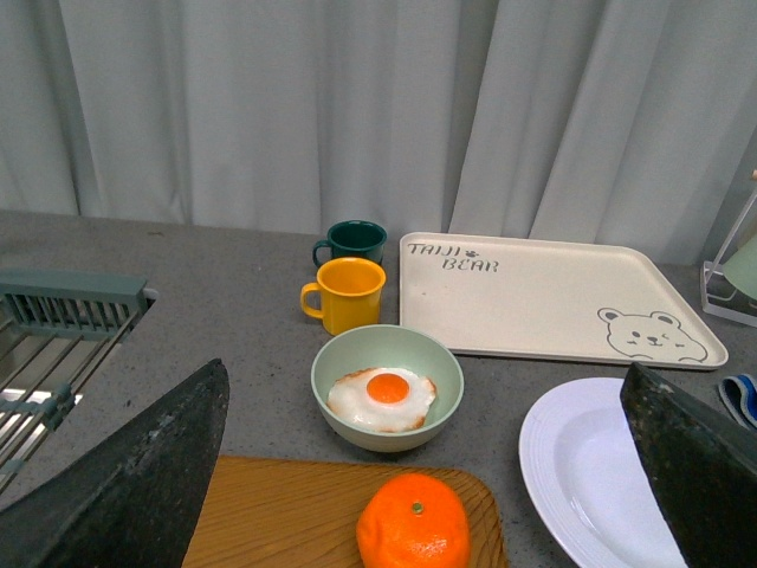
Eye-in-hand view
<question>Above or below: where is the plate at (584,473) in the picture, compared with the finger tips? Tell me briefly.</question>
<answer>In the picture, the plate at (584,473) is below the finger tips.</answer>
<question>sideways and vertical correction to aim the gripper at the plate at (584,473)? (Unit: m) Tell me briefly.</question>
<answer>Go 0.168 meters right and 0.270 meters down.</answer>
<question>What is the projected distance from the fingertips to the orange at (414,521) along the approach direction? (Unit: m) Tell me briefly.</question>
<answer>0.104 meters along the approach axis.</answer>
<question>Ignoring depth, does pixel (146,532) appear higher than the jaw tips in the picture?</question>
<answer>No.</answer>
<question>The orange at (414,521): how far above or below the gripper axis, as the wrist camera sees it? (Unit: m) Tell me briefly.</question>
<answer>I'd say 0.205 meters down.</answer>
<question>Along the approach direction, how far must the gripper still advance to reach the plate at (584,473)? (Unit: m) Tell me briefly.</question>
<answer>I'd say 0.190 meters.</answer>
